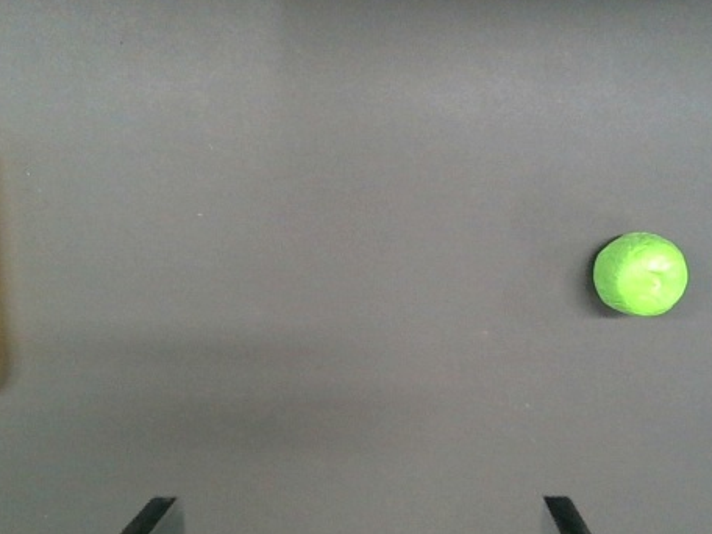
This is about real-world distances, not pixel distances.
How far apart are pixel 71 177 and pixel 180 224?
0.356 ft

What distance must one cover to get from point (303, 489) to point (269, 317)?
18.3 centimetres

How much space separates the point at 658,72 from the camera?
52.4 cm

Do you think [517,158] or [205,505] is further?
[205,505]

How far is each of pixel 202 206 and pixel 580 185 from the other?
1.139 ft

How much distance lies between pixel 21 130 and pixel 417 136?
0.362 meters

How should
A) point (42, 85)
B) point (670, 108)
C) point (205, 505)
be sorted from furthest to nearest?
point (205, 505)
point (42, 85)
point (670, 108)

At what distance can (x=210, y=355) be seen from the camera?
23.38 inches

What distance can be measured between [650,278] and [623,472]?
22.0 centimetres

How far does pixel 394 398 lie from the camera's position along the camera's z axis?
23.09 inches

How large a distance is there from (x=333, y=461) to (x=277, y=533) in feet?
0.336

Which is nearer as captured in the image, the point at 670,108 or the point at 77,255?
the point at 670,108

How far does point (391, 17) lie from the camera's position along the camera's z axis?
0.535 metres

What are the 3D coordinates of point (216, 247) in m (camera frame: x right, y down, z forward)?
(-0.130, -0.017, 0.577)

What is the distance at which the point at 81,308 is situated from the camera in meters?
0.597

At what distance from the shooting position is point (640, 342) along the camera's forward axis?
559 millimetres

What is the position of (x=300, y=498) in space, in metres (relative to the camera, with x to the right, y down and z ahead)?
(-0.057, 0.239, 0.610)

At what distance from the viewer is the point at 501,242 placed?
1.824 feet

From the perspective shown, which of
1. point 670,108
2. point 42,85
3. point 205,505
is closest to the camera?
point 670,108

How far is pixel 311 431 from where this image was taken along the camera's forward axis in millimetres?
598

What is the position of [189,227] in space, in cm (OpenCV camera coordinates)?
(-15.4, -3.6, 57.6)

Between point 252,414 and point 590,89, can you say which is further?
point 252,414

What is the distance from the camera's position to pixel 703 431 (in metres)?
0.567
